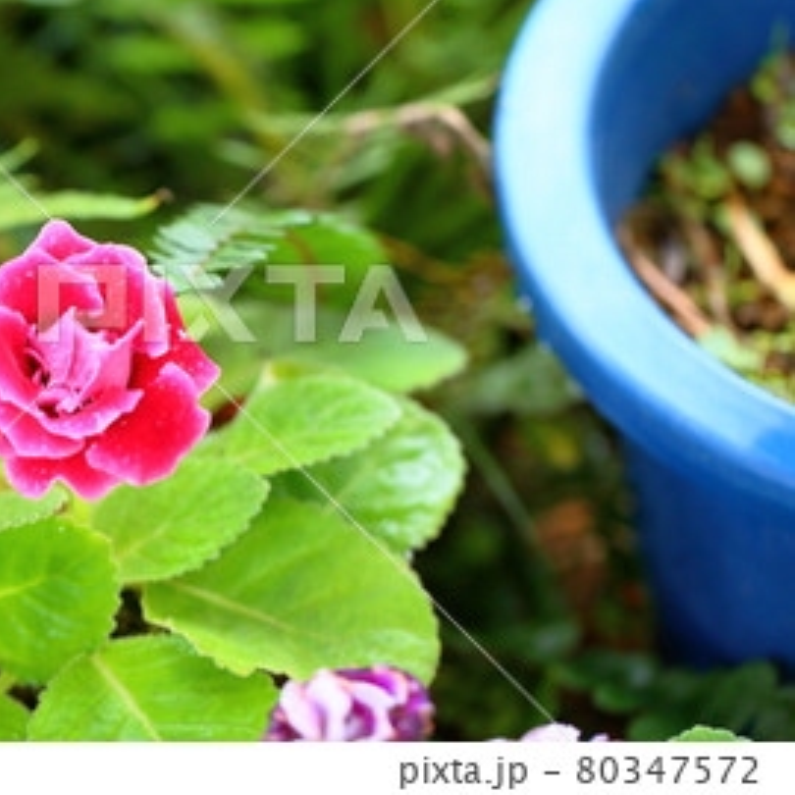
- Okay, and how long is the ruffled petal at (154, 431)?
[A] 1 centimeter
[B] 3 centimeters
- B
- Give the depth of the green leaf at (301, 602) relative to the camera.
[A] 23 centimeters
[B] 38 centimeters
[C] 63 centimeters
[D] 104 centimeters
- C
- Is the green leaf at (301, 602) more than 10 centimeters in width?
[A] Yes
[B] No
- B
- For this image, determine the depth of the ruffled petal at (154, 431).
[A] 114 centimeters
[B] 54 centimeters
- B
